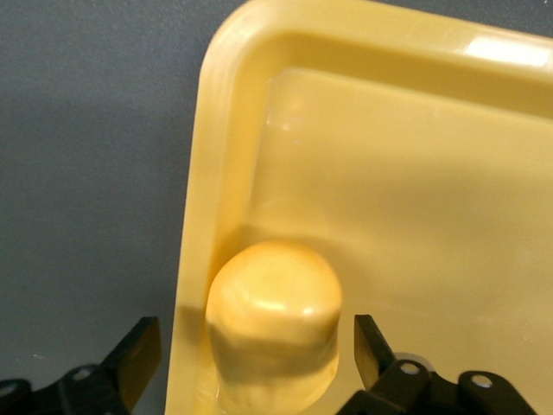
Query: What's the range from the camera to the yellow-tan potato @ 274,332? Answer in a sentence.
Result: The z-distance from the camera to the yellow-tan potato @ 274,332 is 13.8 cm.
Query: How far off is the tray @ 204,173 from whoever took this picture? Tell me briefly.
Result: The tray @ 204,173 is at a depth of 14.2 cm.
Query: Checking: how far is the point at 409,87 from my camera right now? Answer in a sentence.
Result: The distance between the lens and the point at 409,87 is 15.0 cm.
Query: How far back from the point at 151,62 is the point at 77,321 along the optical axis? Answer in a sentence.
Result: Along the optical axis, the point at 77,321 is offset behind the point at 151,62 by 5.0 cm.
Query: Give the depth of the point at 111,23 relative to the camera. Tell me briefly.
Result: The point at 111,23 is at a depth of 15.2 cm.
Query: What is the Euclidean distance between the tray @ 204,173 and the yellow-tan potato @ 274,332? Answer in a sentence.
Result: Measured in 3D, the distance from the tray @ 204,173 to the yellow-tan potato @ 274,332 is 7.3 cm.
